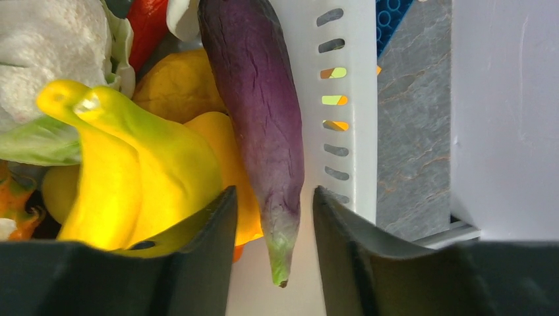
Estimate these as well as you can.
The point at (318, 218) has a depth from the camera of 12 centimetres.
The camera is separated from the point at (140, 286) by 5 centimetres.
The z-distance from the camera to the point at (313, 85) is 14 centimetres.
